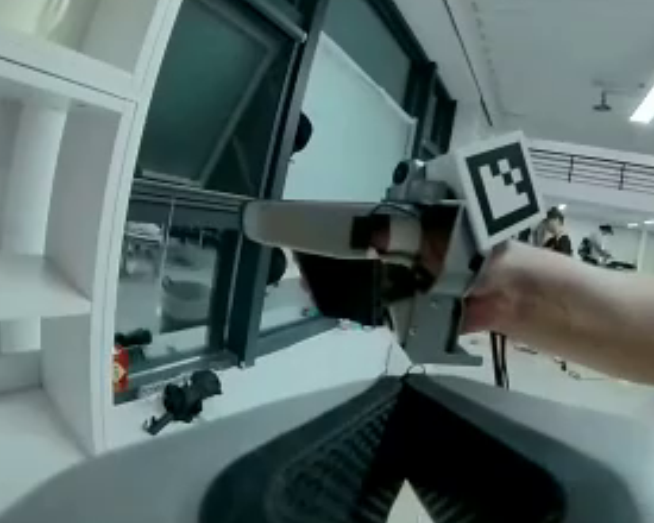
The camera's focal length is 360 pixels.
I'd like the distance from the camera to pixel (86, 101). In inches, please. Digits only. 13.9
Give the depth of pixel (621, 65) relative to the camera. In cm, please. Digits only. 218.3
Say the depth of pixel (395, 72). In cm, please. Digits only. 258.6
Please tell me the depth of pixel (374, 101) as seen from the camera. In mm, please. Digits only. 2294
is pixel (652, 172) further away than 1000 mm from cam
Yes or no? Yes.
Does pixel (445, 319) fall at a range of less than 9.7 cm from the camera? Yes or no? No.
